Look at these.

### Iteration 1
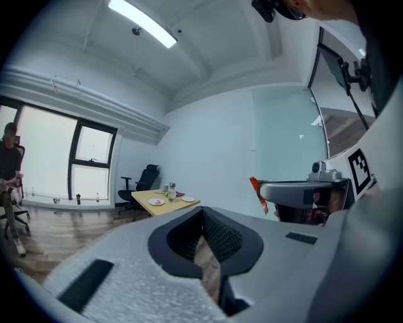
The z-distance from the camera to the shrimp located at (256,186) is thirteen centimetres.
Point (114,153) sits one hundred sixty-two centimetres from the camera.
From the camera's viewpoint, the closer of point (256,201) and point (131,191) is point (256,201).

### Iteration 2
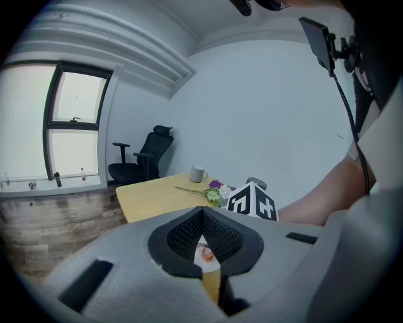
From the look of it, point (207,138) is one hundred sixteen centimetres from the camera.
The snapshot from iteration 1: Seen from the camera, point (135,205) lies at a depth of one hundred seventy-one centimetres.
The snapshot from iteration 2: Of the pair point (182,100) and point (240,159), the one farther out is point (182,100).
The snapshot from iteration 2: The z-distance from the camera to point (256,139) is eighty-five centimetres.
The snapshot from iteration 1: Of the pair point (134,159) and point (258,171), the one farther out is point (134,159).
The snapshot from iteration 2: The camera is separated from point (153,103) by one hundred thirty-eight centimetres.
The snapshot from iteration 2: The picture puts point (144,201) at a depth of thirty-three centimetres.
